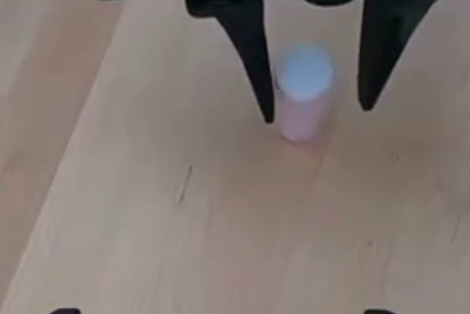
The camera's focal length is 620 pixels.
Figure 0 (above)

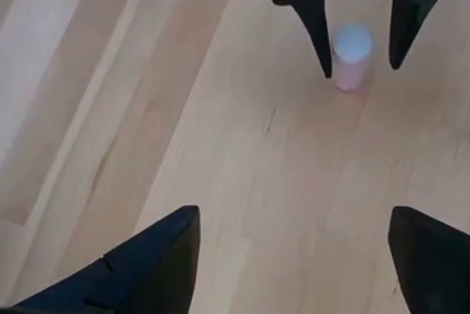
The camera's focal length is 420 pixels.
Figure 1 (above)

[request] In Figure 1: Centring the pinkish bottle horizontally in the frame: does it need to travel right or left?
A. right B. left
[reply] B
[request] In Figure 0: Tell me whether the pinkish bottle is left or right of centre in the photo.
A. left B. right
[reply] B
